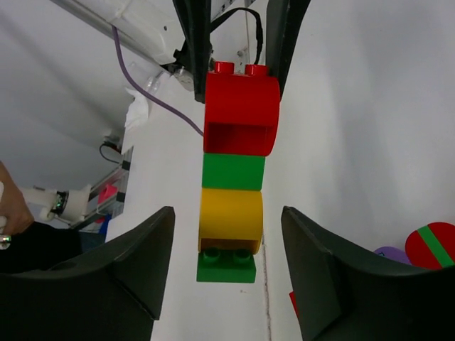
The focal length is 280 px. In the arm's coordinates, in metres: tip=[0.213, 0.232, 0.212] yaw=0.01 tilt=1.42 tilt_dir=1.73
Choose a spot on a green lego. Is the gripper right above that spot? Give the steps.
Green lego: at (218, 266)
Where the gripper would land: (227, 214)
Offset right in the picture ≈ -0.010 m
Offset up in the picture ≈ -0.025 m
Picture right, in the arm's axes = (cos(yaw), sin(yaw)) = (cos(0.01), sin(0.01)) = (1.000, 0.010)
Picture up, in the arm's axes = (-sin(yaw), cos(yaw)) = (-0.010, 1.000)
Move = offset right × picture right + offset up × picture up = -0.010 × (1.000, 0.010) + (-0.025) × (-0.010, 1.000) = (-0.010, -0.025) m
Target = tip + move = (0.213, 0.232) + (-0.010, -0.025) = (0.203, 0.207) m
Distance to move = √((-0.010)² + (-0.025)²) = 0.027 m
Lined up (within 0.02 m)? 0.027 ≥ 0.02, so no
